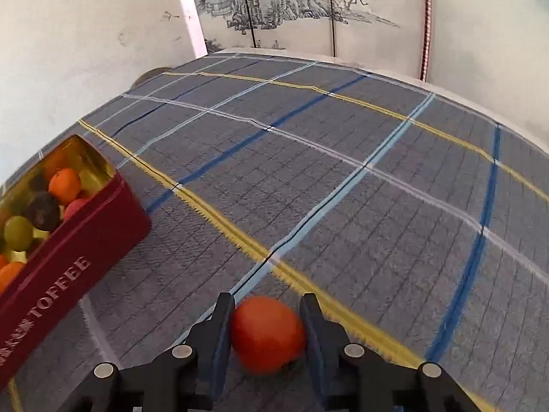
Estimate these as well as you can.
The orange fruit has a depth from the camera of 9.3 cm.
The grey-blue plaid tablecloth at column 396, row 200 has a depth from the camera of 16.4 cm.
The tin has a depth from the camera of 12.9 cm.
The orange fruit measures 2.9 cm across.
